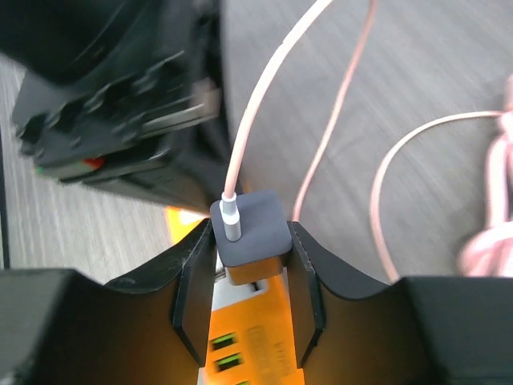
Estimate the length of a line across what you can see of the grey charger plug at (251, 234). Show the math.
True size ≈ 3.7 cm
Opposite edges: (241, 195), (263, 278)
Size in the image = √((263 − 241)² + (278 − 195)²) = 86 px
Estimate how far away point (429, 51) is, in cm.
24.5
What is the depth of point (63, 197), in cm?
22.8
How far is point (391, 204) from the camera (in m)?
0.20
